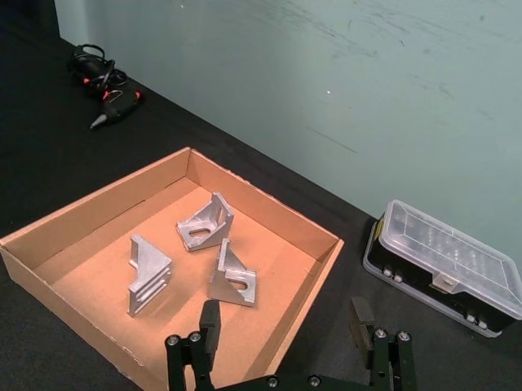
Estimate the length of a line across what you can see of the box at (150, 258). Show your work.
Physical size: about 19.9 cm
Edges: (65, 206), (290, 343)
Apparent size = sqrt((290 - 65)^2 + (343 - 206)^2) = 263 px
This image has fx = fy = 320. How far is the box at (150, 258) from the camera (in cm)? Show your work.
Depth = focal length * physical size / apparent size = 320 * 19.9 / 263 = 24.2 cm
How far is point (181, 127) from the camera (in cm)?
46.3
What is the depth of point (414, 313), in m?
0.329
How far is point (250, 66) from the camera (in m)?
0.714
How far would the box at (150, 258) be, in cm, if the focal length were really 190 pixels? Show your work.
Depth = focal length * physical size / apparent size = 190 * 19.9 / 263 = 14.4 cm
